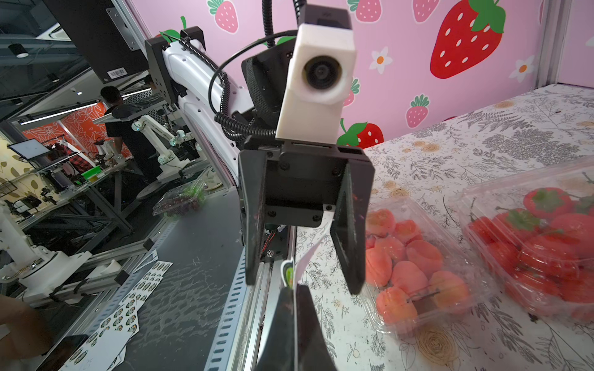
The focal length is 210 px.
end effector to the large peach-pink punnet axial (mm)	137
L/R offset to the large peach-pink punnet (mm; positive means right)	+159
